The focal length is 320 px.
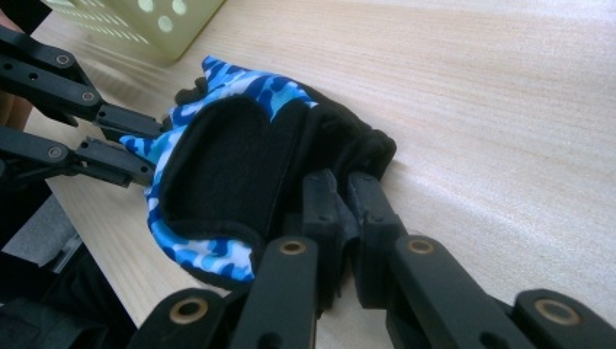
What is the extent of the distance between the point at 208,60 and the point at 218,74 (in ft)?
0.060

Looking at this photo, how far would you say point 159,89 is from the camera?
8.60 inches

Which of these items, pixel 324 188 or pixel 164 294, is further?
pixel 164 294

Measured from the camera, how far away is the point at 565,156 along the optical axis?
3.85 inches

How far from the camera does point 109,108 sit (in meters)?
0.157

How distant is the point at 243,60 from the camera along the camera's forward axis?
0.626 ft

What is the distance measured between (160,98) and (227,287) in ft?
0.564

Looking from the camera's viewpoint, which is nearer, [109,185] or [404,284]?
[404,284]

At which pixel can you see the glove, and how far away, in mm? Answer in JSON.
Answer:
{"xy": [240, 167], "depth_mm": 99}

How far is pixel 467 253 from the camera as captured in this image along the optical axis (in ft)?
0.320

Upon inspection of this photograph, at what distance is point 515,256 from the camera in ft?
0.302

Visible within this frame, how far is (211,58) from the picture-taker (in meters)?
0.148

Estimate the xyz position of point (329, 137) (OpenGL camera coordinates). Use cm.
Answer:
(0.7, 1.1, -9.6)

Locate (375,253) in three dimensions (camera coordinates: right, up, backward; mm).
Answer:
(16, -18, -73)

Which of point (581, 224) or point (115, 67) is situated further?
point (115, 67)

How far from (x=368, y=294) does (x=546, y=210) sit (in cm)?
6.3

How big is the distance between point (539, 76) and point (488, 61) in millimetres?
18

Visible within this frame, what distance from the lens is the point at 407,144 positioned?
0.122m
